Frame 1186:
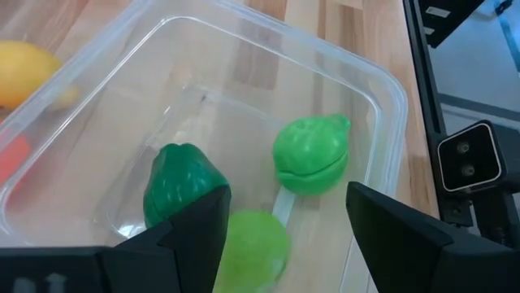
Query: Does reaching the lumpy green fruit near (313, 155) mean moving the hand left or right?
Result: right
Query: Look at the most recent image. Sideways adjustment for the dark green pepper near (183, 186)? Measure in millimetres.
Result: left: 49 mm
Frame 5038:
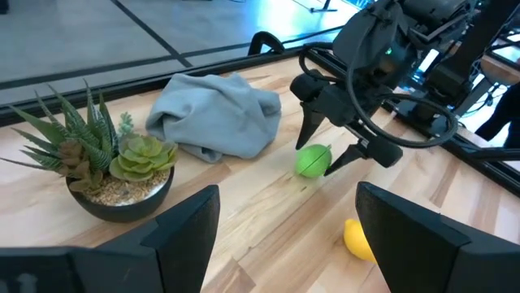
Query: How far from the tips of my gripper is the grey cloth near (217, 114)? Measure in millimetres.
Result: 300 mm
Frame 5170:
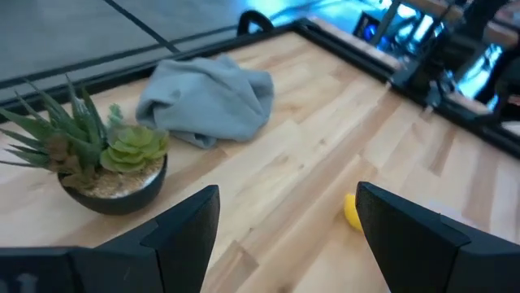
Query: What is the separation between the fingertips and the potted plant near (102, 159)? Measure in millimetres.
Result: 220 mm
